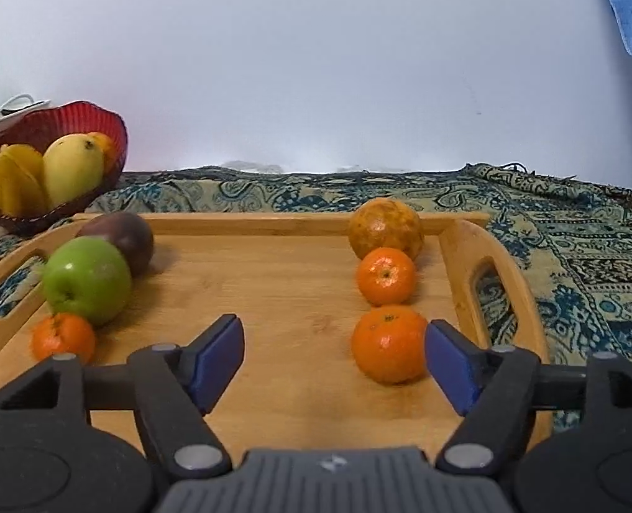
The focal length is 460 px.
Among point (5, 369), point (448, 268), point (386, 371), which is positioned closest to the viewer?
point (386, 371)

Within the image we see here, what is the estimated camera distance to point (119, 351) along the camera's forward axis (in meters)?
0.261

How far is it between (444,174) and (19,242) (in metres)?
0.518

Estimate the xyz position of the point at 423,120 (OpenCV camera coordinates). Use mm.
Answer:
(149, -188, 613)

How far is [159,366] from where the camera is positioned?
90 millimetres

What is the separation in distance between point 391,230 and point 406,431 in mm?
137

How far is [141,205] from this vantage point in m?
0.463

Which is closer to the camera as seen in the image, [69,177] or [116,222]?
[116,222]

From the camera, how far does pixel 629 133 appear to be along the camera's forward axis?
1.864ft

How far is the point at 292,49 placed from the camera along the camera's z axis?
0.592 m

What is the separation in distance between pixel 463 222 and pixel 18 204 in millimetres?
451

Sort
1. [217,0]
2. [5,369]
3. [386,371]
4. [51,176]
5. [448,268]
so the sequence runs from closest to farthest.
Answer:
[386,371] < [5,369] < [448,268] < [51,176] < [217,0]

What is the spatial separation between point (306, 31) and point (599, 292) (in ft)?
1.618

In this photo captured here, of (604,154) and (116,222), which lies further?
(604,154)

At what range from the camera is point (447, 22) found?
543 mm

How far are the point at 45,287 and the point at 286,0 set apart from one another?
0.494 m

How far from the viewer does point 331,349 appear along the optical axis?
258mm

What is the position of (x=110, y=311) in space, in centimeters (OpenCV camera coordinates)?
(-12.8, 3.6, 26.8)

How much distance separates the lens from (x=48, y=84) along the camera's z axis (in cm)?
66.3

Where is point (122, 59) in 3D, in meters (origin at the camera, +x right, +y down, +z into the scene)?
(-0.306, -0.298, 0.628)

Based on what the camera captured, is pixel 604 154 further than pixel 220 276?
Yes

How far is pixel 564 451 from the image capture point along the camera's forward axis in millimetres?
56

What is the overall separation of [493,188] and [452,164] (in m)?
0.146
